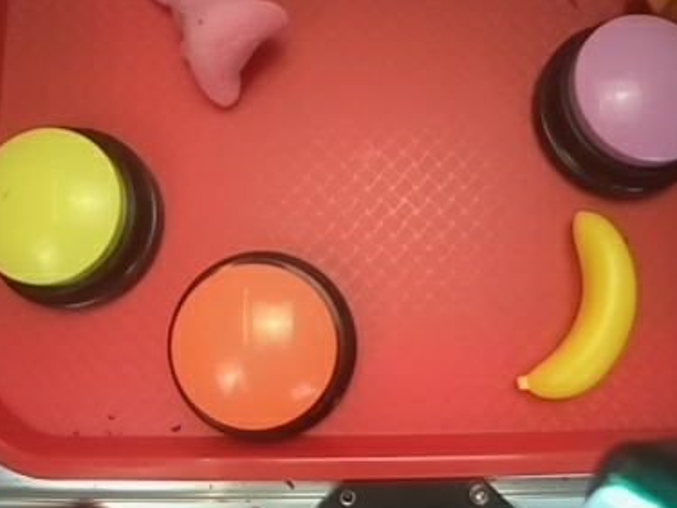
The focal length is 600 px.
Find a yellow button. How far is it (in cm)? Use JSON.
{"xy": [51, 208], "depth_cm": 26.0}
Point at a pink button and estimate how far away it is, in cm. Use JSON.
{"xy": [641, 96], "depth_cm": 26.1}
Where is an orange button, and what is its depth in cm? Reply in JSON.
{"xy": [255, 342], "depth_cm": 25.6}
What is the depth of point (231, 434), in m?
0.286
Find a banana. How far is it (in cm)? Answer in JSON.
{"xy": [594, 311], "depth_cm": 27.2}
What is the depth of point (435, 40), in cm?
30.0
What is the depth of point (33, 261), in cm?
26.1
